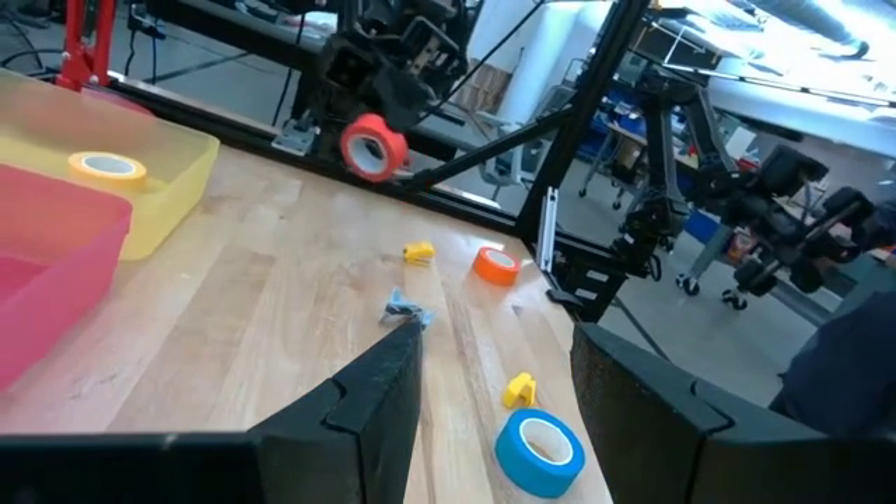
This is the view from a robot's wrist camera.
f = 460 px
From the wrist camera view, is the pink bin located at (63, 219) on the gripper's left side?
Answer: Yes.
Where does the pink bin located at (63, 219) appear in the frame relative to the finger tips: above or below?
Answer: In the frame, the pink bin located at (63, 219) is above the finger tips.
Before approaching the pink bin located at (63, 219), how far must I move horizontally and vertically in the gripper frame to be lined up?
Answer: Move the gripper 287 mm to the left and 28 mm down.
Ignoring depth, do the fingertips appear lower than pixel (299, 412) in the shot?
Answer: No.
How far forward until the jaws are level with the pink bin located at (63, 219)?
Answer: It's 212 mm.
